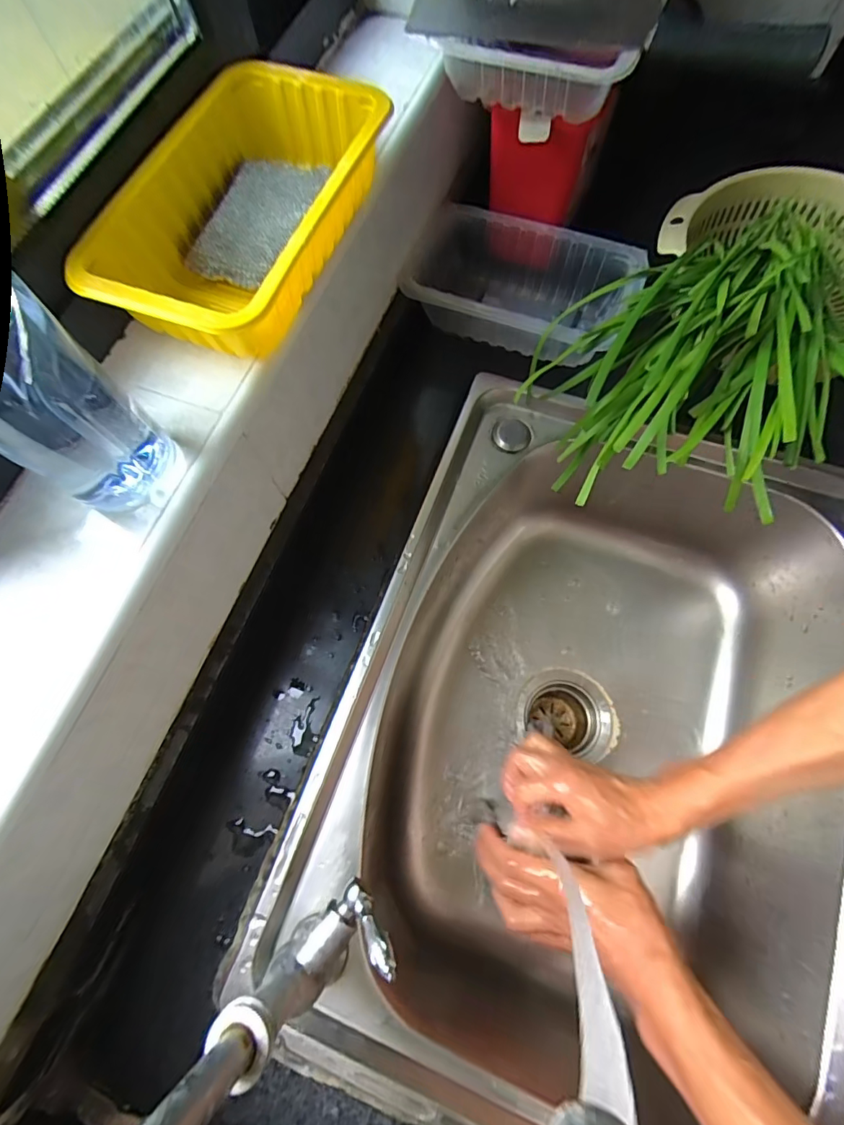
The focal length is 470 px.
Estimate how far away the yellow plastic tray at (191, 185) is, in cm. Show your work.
Opposite edges: (308, 69), (155, 331)
Actual size ≈ 19.6 cm
Apparent size = √((308 - 155)² + (331 - 69)²) = 303 px
Depth = focal length × actual size / apparent size = 470 × 19.6 / 303 = 30.4 cm
